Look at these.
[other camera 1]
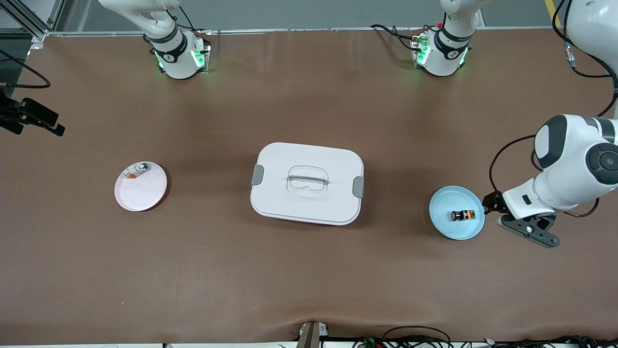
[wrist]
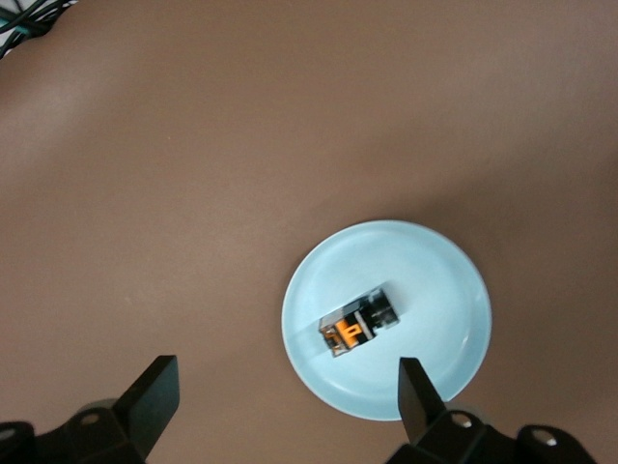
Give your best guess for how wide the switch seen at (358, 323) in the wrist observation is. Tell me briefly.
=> For the switch seen at (358, 323) in the wrist observation, the width is 4cm.
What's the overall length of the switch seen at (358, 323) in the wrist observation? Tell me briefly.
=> Measured end to end, the switch seen at (358, 323) in the wrist observation is approximately 7cm.
